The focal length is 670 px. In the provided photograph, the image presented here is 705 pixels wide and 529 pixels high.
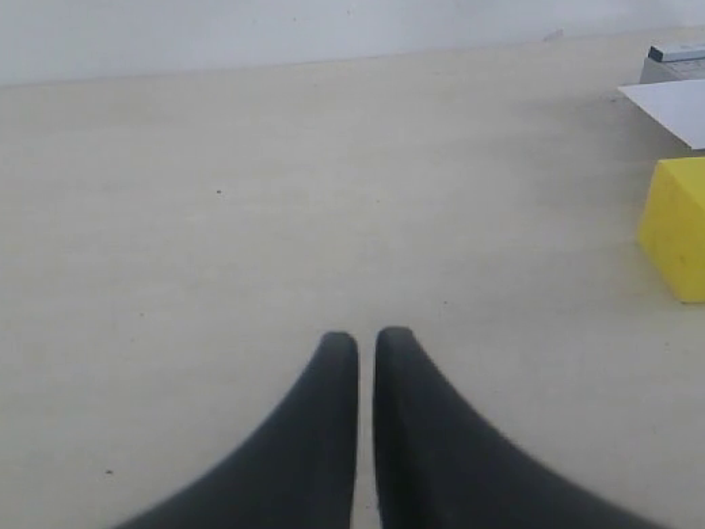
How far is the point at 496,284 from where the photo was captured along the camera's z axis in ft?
1.278

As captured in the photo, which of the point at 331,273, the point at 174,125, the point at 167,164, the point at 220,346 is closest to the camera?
the point at 220,346

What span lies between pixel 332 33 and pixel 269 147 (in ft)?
0.642

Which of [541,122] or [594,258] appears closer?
[594,258]

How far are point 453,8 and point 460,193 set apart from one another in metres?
0.284

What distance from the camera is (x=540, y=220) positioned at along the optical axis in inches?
17.30

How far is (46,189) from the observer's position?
474mm

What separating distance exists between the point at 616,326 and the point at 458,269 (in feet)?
0.304

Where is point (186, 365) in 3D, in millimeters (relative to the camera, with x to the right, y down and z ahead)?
(-84, 51, 343)

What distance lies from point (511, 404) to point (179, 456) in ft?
0.504

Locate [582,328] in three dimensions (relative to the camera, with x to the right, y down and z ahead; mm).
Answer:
(123, 34, 360)

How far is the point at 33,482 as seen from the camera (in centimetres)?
29.3

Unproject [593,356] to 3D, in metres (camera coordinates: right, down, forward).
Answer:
(0.123, 0.047, 0.345)

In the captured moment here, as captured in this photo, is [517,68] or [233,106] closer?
[233,106]

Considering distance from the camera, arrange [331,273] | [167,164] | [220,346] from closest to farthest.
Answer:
[220,346], [331,273], [167,164]

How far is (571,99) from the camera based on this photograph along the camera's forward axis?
584mm

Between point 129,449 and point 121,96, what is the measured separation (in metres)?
0.385

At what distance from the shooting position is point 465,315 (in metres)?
0.369

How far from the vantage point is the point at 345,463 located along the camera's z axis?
0.073m

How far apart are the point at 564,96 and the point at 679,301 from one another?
0.273 m

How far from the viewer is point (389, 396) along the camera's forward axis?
0.307ft

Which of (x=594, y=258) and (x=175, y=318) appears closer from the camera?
(x=175, y=318)

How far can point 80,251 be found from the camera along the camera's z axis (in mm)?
418
